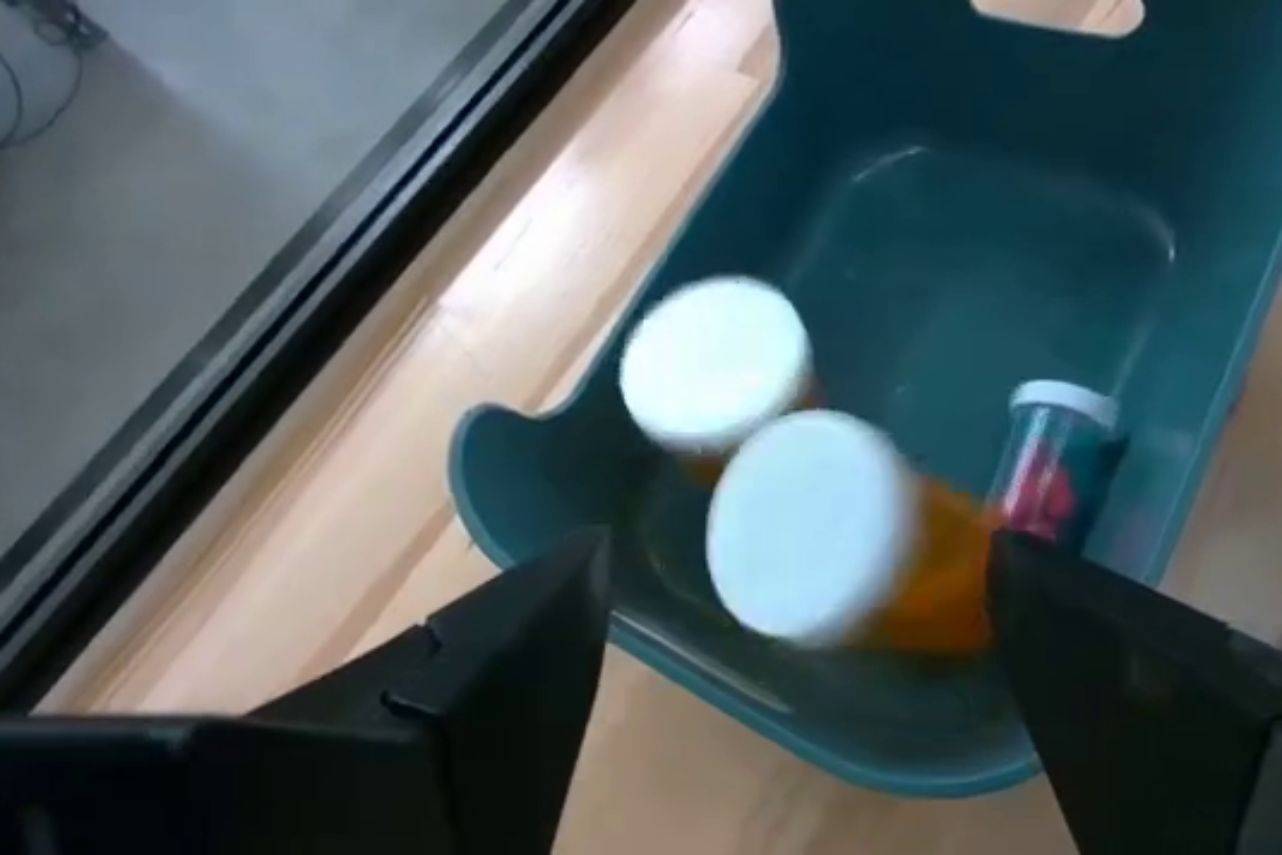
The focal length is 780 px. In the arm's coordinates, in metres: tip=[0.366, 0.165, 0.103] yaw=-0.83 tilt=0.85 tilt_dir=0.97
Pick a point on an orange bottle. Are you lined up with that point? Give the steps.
Orange bottle: pixel (846, 534)
Spot straight below the gripper: (846, 616)
Error right in the picture ≈ 0.001 m
Error up in the picture ≈ 0.014 m
Picture right, in the arm's axes = (cos(yaw), sin(yaw)) = (cos(-0.83), sin(-0.83)) = (0.675, -0.738)
Picture up, in the arm's axes = (-sin(yaw), cos(yaw)) = (0.738, 0.675)
Move = error right × picture right + error up × picture up = 0.001 × (0.675, -0.738) + 0.014 × (0.738, 0.675) = (0.011, 0.009) m
Goal = tip + move = (0.366, 0.165) + (0.011, 0.009) = (0.377, 0.174) m
Length of the move = √(0.011² + 0.009²) = 0.014 m
Lined up (within 0.02 m)? 0.014 < 0.02, so yes
